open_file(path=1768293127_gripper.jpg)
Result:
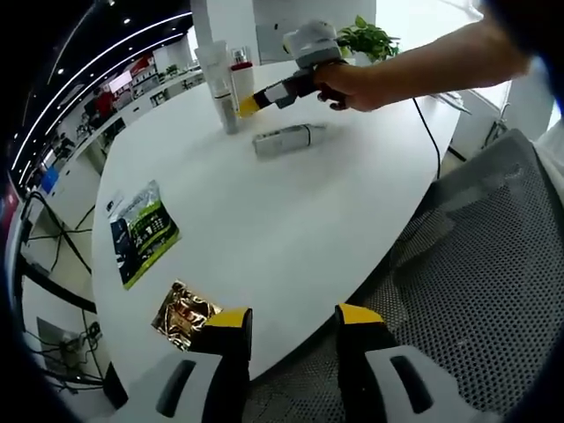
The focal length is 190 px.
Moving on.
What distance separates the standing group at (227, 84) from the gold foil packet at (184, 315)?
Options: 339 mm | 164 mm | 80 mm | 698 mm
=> 339 mm
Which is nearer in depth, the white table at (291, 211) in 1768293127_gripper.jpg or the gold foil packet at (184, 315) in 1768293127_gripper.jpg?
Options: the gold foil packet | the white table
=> the gold foil packet
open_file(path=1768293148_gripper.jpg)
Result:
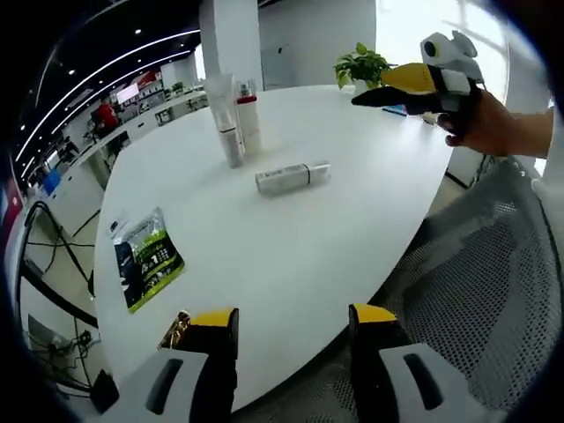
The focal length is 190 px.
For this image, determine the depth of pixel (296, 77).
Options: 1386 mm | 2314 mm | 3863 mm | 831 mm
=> 2314 mm
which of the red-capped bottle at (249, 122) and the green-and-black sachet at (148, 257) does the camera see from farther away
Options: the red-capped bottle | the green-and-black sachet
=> the red-capped bottle
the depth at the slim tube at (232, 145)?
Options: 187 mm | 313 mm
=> 313 mm
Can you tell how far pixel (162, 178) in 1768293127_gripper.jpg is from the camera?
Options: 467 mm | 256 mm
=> 256 mm
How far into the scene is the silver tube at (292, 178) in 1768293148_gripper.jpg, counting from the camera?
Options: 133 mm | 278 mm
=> 278 mm
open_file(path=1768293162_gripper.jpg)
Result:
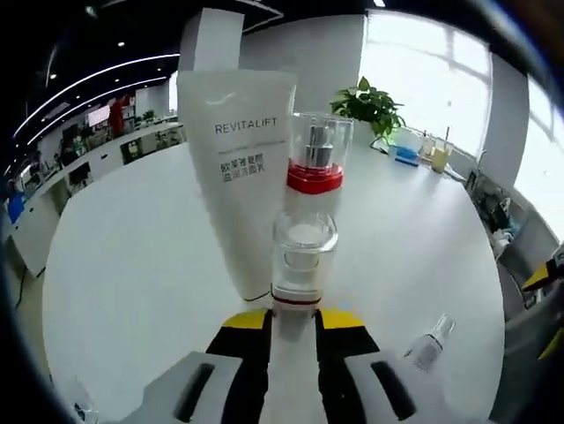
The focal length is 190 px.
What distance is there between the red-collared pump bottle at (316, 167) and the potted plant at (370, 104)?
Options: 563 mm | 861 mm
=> 861 mm
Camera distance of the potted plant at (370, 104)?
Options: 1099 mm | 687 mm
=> 687 mm
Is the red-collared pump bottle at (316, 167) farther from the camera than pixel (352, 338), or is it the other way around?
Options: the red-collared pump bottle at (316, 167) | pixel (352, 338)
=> the red-collared pump bottle at (316, 167)
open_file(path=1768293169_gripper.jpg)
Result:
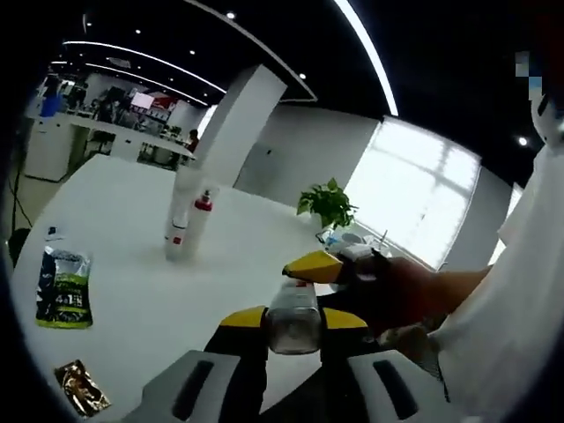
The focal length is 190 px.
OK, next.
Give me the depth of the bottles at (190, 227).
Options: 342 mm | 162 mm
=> 342 mm
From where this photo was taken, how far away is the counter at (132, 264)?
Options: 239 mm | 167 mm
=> 239 mm
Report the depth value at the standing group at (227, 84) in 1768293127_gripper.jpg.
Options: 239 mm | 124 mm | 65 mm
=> 239 mm
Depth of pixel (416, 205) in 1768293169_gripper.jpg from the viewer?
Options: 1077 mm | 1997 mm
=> 1997 mm
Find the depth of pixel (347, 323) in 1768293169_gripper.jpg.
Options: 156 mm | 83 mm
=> 83 mm
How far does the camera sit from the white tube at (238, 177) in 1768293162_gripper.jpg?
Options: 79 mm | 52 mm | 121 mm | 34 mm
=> 79 mm
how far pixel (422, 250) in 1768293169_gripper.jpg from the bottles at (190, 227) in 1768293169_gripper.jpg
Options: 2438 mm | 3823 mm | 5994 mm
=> 2438 mm
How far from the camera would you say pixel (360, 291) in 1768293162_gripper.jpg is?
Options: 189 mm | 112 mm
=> 189 mm
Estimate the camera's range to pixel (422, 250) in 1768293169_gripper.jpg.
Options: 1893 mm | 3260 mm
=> 1893 mm
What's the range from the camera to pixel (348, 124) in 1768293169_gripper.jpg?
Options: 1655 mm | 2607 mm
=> 2607 mm
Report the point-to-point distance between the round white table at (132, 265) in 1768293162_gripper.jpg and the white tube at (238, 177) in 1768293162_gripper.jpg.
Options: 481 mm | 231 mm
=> 231 mm
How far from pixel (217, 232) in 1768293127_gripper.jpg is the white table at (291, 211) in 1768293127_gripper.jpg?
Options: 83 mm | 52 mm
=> 83 mm
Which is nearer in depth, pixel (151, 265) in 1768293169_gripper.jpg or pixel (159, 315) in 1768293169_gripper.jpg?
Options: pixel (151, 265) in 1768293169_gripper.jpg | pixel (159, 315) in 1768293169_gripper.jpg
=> pixel (159, 315) in 1768293169_gripper.jpg
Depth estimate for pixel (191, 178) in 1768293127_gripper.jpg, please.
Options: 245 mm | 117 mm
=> 245 mm
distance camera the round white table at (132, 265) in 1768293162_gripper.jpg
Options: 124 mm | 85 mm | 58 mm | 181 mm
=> 181 mm
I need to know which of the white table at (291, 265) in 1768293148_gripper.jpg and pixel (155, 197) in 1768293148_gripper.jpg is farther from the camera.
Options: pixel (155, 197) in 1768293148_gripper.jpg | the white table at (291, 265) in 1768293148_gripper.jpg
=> pixel (155, 197) in 1768293148_gripper.jpg
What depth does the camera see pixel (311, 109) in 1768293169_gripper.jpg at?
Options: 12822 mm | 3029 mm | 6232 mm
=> 3029 mm
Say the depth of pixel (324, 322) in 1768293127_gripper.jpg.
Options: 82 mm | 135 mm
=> 135 mm
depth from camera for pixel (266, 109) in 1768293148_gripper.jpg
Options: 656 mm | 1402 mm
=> 656 mm
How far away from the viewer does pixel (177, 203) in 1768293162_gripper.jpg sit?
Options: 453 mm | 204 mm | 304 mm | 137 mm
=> 304 mm
